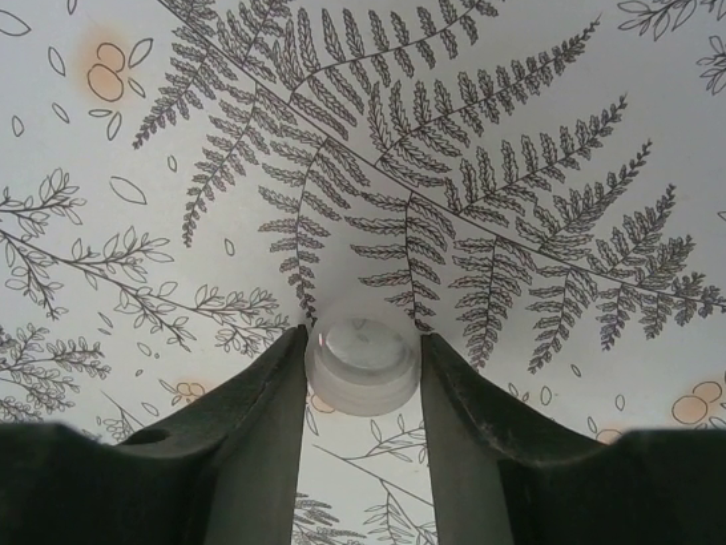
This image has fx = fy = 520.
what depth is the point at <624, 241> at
13.2 centimetres

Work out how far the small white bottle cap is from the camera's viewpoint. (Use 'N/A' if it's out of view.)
15.2 centimetres

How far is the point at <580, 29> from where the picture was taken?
11.2 centimetres

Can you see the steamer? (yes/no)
No

